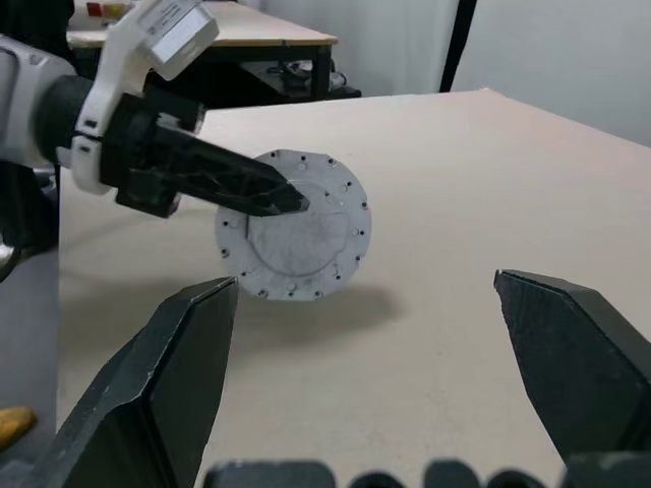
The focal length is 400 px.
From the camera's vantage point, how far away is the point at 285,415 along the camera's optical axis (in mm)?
207

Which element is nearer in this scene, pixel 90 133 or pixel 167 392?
pixel 167 392

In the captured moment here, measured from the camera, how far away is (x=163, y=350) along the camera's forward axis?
66mm

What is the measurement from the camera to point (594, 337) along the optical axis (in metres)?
0.07

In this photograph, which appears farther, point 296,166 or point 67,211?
point 67,211

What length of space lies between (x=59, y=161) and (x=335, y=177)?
144mm

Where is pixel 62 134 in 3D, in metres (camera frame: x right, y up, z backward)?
(-0.128, 0.055, -0.193)

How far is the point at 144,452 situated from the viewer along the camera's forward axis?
0.06 m

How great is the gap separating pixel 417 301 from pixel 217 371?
0.22 m

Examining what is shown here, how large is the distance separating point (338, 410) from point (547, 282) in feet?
0.51

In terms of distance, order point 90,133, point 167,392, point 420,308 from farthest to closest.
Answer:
point 420,308, point 90,133, point 167,392

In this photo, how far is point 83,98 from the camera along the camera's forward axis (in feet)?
0.63

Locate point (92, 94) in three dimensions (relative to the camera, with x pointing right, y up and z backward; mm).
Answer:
(-110, 72, -186)

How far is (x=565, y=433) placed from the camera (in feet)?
0.24

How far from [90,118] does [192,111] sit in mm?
50

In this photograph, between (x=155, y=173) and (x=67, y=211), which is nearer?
(x=155, y=173)

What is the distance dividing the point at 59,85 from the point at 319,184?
0.14 m

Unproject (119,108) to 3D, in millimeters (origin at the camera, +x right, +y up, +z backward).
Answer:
(-99, 67, -192)

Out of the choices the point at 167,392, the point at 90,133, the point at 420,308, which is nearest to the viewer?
the point at 167,392

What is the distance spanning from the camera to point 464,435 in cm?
20.6

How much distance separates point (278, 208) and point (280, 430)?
113 millimetres

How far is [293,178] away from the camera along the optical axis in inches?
8.93

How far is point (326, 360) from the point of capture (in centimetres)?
23.8
